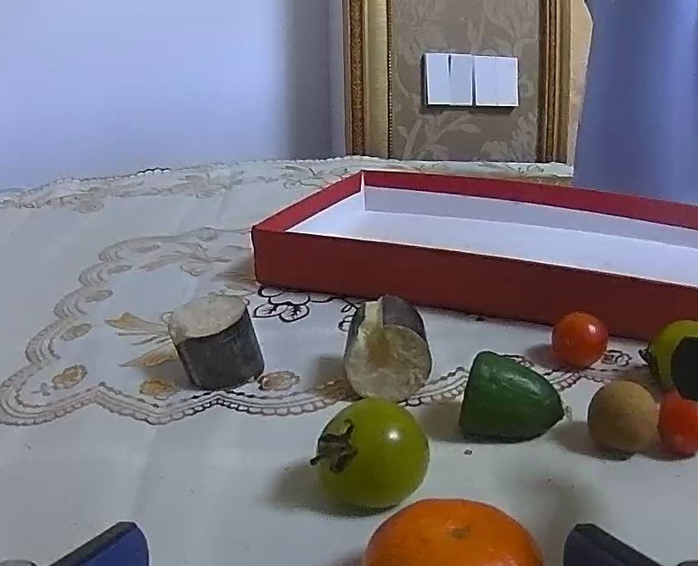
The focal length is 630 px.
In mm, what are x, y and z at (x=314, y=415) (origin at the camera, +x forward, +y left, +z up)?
(243, 14, -51)

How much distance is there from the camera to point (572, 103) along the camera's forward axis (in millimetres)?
1122

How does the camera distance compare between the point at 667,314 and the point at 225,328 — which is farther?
the point at 667,314

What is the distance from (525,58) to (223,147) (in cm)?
54.8

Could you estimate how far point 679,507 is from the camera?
7.12 inches

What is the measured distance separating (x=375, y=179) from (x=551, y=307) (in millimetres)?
248

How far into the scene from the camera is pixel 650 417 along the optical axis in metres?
0.206

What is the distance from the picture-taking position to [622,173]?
533 millimetres

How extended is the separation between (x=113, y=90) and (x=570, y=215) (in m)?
0.805

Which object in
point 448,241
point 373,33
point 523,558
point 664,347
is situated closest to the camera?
point 523,558

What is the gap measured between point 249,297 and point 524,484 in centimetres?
20.9

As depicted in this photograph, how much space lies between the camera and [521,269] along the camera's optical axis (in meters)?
0.308

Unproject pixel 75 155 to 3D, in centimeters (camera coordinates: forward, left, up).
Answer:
(98.9, 45.9, 22.7)

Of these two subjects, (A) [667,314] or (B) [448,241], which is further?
(B) [448,241]

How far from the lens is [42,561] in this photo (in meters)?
0.161

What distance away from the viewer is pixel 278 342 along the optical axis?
0.998ft

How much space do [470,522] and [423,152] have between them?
969 millimetres

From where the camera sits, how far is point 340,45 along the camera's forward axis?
0.987 metres

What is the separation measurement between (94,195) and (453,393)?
0.554 m

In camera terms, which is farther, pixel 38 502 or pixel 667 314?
pixel 667 314

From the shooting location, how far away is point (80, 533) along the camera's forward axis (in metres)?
0.174

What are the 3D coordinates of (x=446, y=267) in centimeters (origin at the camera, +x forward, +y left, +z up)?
(32.5, -5.0, 0.8)

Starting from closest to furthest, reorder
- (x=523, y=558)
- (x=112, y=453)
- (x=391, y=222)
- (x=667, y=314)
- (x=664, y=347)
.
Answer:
(x=523, y=558)
(x=112, y=453)
(x=664, y=347)
(x=667, y=314)
(x=391, y=222)
